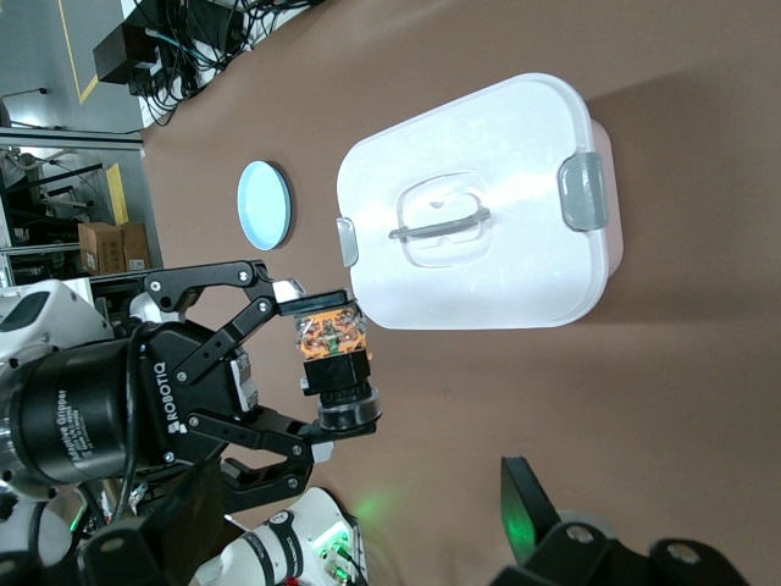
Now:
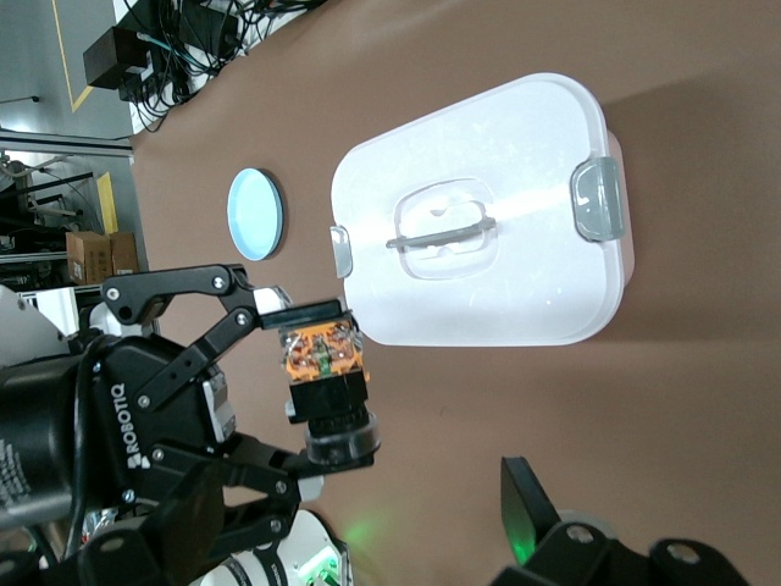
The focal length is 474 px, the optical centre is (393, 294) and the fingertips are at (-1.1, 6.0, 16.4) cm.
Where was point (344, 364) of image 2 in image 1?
[350, 345]
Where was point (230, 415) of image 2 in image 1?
[253, 390]
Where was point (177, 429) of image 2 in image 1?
[209, 400]
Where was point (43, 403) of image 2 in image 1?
[101, 377]
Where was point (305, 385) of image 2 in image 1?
[317, 362]
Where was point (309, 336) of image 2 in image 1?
[320, 321]
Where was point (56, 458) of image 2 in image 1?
[113, 422]
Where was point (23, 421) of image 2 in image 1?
[86, 391]
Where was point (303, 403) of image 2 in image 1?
[315, 378]
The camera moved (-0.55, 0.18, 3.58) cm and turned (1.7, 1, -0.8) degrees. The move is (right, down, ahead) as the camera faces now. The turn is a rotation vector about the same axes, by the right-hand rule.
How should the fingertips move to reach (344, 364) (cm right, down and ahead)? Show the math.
In image 1: (350, 345)
Lens distortion: small
Without the rotation = (350, 345) rotated by (-1.7, -1, 0.8) degrees = (341, 359)
Disparity in y = 359 - 364 = -5 px, too small to triangulate
Depth by eye ≈ 19.9 cm
Right of the camera = (x - centre x) * depth / focal length = (344 - 393) * 19.9 / 474 = -2.1 cm
Down from the camera = (y - centre y) * depth / focal length = (364 - 294) * 19.9 / 474 = 2.9 cm
From the fingertips = (right, down, depth) - fingertips = (-2.1, 2.9, 19.9) - (-1.1, 6.0, 16.4) = (-1.0, -3.1, 3.5) cm
Would the fingertips close on that exact spot? no
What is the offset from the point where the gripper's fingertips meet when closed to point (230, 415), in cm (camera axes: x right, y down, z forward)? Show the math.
In image 1: (253, 390)
Lens distortion: small
Without the rotation = (253, 390) rotated by (-1.7, -1, 0.8) degrees = (242, 403)
Disparity in x = 242 - 230 = 12 px
Pixels from centre = 242 - 393 = -151 px
Depth = (focal length * move right - pixels from centre * move ahead) / disparity = (474 * (-0.55) - (-151) * 3.58) / 12 = (-260.7 - (-540.58)) / 12 = 279.88 / 12 = 23.3 cm
Right of the camera = (x - centre x) * depth / focal length = (230 - 393) * 23.3 / 474 = -8.0 cm
Down from the camera = (y - centre y) * depth / focal length = (415 - 294) * 23.3 / 474 = 5.9 cm
From the fingertips = (right, down, depth) - fingertips = (-8.0, 5.9, 23.3) - (-1.1, 6.0, 16.4) = (-6.9, -0.1, 6.9) cm
Would the fingertips close on that exact spot? no
